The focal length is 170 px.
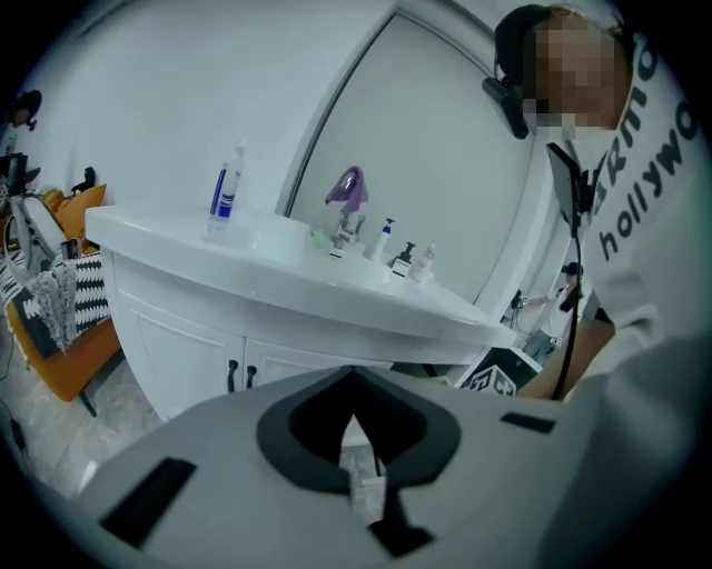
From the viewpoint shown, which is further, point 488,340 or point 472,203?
point 472,203

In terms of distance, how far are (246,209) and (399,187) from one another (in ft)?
2.432

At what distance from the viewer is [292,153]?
1.667ft

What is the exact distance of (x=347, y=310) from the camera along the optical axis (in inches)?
8.34

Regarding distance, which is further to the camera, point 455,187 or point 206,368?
point 455,187

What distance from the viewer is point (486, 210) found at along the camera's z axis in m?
0.964

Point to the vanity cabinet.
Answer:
(183,346)

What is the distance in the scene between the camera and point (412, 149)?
731 millimetres

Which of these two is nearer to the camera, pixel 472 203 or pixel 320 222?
pixel 320 222

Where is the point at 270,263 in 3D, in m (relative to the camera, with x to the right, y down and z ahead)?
(-0.094, -0.024, 0.176)

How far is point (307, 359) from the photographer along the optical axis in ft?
0.923

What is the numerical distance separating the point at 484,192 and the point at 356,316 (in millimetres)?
1323

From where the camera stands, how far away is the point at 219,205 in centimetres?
37.2

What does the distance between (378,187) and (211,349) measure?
913mm

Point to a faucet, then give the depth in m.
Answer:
(346, 233), 0.578 m

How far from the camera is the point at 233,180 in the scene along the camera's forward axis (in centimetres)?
36.4

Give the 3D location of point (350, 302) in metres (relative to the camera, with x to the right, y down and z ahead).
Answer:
(-0.005, 0.022, 0.208)

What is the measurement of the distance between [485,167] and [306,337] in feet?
4.734

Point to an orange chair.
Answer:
(68, 359)

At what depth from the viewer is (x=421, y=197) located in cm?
84.6
